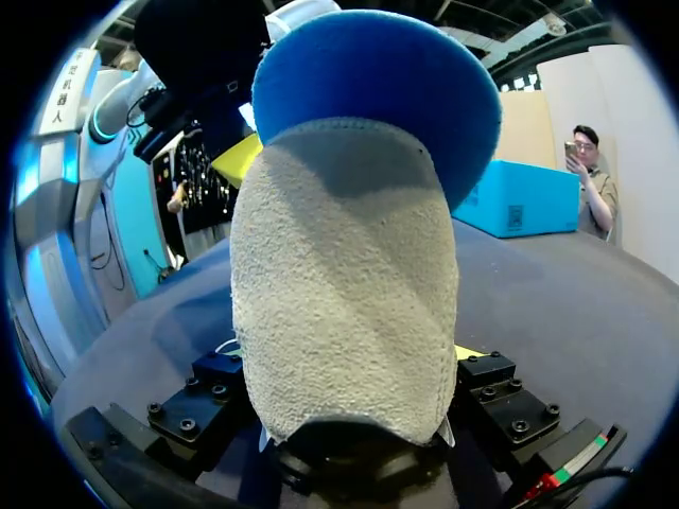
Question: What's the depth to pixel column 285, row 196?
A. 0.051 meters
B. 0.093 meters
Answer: A

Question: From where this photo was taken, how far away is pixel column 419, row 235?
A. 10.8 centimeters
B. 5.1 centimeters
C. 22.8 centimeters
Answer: B

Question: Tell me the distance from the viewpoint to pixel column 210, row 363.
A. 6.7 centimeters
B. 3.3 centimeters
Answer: A

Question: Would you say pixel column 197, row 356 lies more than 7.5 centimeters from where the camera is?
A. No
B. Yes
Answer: B

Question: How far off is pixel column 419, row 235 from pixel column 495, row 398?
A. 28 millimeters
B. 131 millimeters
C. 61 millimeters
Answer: C

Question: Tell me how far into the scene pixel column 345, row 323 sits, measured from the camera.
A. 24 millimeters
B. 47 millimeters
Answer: B

